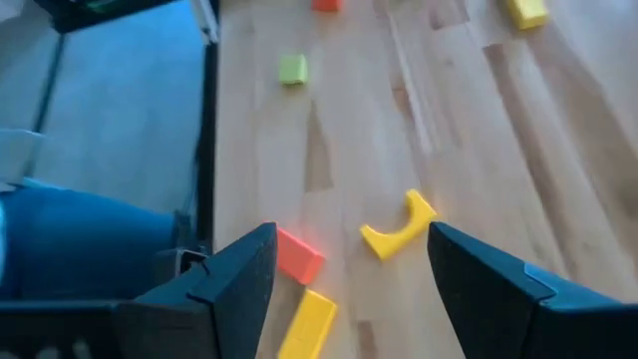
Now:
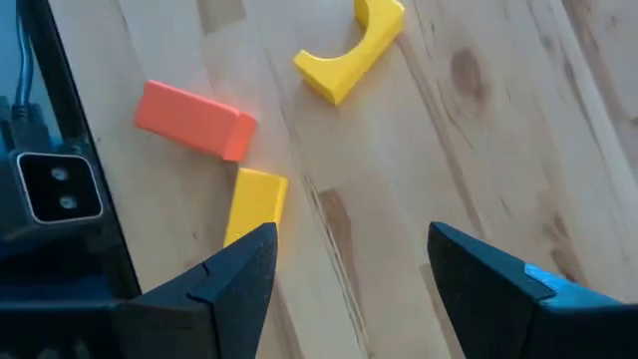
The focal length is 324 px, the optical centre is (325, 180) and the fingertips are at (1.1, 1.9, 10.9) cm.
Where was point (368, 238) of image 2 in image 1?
out of view
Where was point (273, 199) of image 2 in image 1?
[325, 318]
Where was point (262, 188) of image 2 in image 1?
[319, 308]
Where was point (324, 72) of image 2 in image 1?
[377, 241]
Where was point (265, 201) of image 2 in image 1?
[319, 318]
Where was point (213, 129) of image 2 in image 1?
[298, 262]
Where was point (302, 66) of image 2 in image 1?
[364, 235]
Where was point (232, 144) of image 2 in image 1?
[308, 274]
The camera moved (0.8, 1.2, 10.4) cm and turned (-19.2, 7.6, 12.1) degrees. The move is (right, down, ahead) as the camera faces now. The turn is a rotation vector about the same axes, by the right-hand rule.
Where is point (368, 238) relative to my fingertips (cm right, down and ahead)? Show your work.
Match in image 1: out of view, so can't triangulate
Depth: about 20.1 cm
Right of the camera = (x - centre x) * depth / focal length = (368 - 325) * 20.1 / 324 = 2.7 cm
Down from the camera = (y - centre y) * depth / focal length = (238 - 180) * 20.1 / 324 = 3.6 cm
Offset = (right, down, depth) - fingertips = (2.7, 3.6, 20.1) - (1.1, 1.9, 10.9) = (1.6, 1.7, 9.2) cm
Between the fingers? no
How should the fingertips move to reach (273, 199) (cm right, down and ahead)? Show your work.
Match in image 1: (325, 318)
Lens distortion: small
Corrected for the turn = (325, 318) rotated by (19.2, -7.6, -12.1) degrees = (299, 204)
Disparity in x = 299 - 273 = 26 px
Pixels from centre = 299 - 325 = -26 px
Depth = (focal length * move right - pixels from centre * move ahead) / disparity = (324 * 0.8 - (-26) * 10.4) / 26 = (259.2 - (-270.4)) / 26 = 529.6 / 26 = 20.4 cm
Right of the camera = (x - centre x) * depth / focal length = (273 - 325) * 20.4 / 324 = -3.3 cm
Down from the camera = (y - centre y) * depth / focal length = (199 - 180) * 20.4 / 324 = 1.2 cm
Offset = (right, down, depth) - fingertips = (-3.3, 1.2, 20.4) - (1.1, 1.9, 10.9) = (-4.4, -0.7, 9.5) cm
Between the fingers? no
